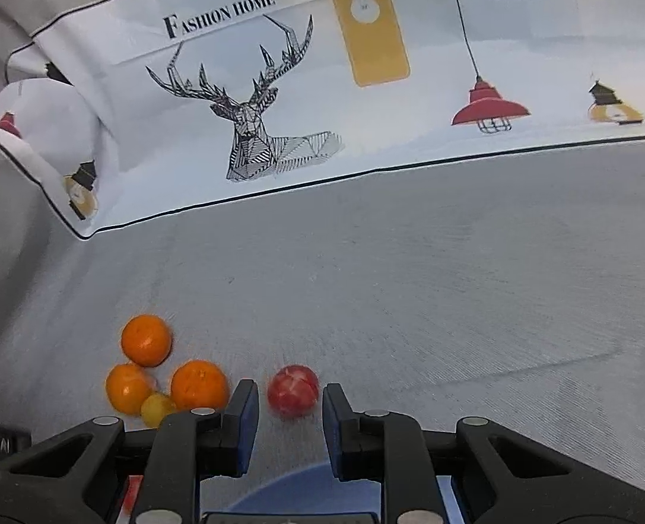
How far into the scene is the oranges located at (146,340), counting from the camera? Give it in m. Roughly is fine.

Approx. 0.30 m.

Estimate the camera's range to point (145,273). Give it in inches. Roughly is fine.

Approx. 15 in.

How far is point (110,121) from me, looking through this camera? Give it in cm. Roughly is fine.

Approx. 49 cm.

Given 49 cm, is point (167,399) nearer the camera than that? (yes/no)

Yes.

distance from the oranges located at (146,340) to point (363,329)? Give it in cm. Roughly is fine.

Approx. 15 cm.

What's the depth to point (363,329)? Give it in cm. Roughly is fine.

Approx. 29 cm.

